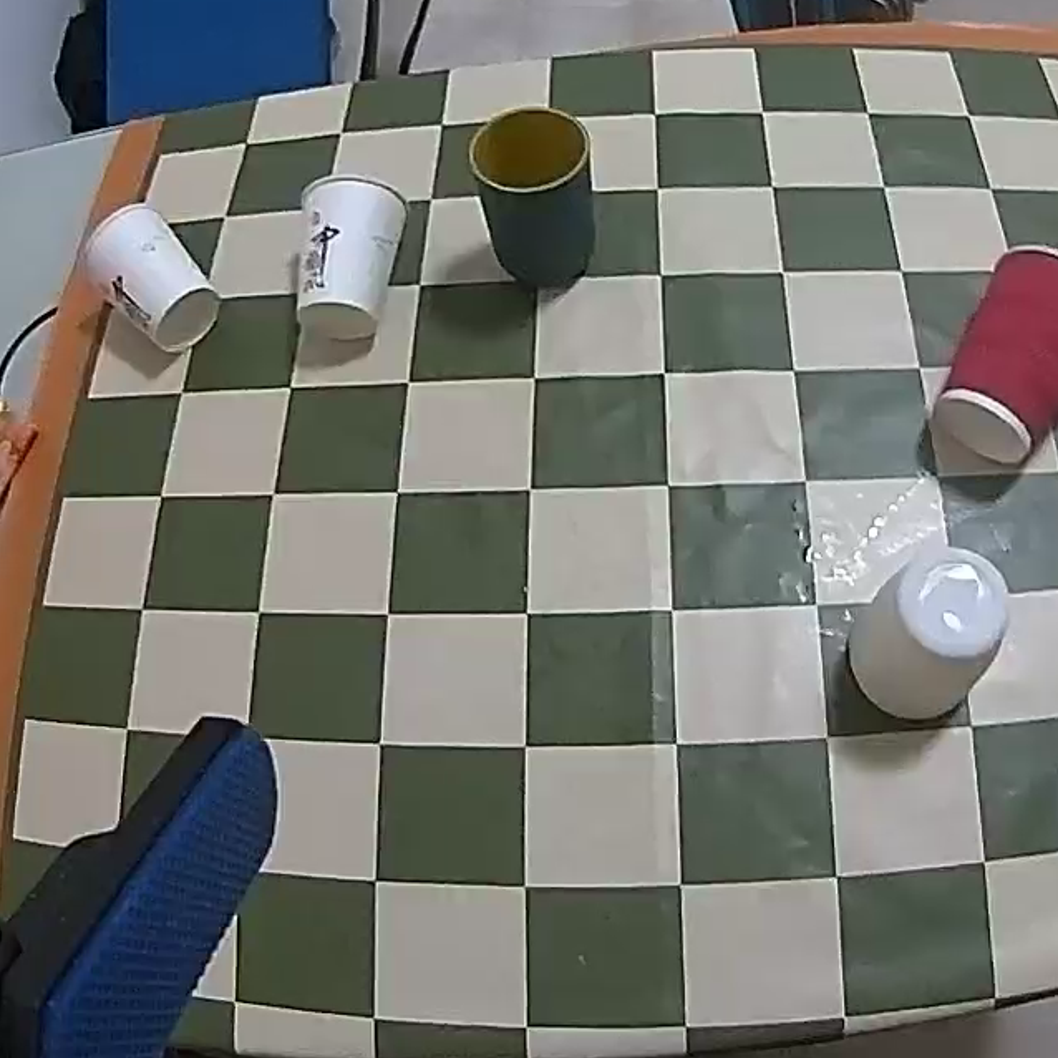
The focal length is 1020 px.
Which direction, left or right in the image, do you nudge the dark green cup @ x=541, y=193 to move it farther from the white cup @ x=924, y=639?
Left.
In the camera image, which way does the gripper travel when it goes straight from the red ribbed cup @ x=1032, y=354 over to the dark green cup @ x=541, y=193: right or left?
Left.
